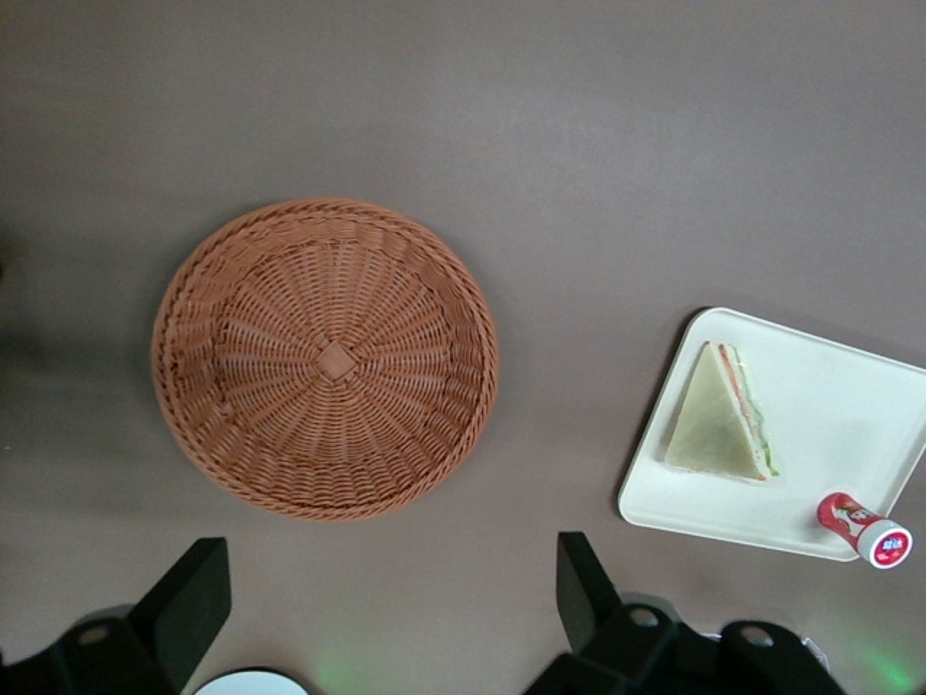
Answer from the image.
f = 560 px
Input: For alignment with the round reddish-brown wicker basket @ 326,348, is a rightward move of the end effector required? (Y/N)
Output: N
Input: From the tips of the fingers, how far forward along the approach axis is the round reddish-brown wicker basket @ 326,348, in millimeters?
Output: 361 millimeters
